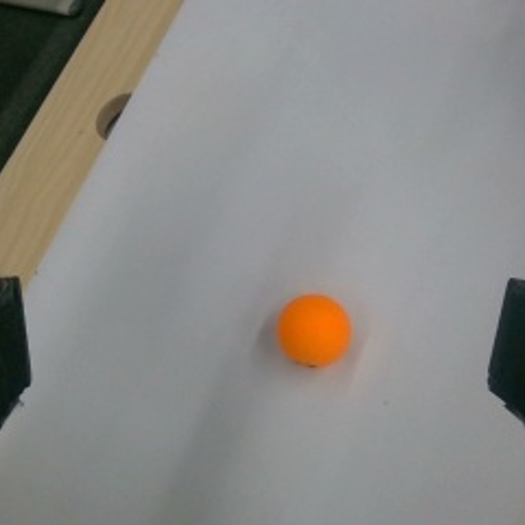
object width the orange ball - 37 millimeters
measured depth of the light wooden strip - 384 millimeters
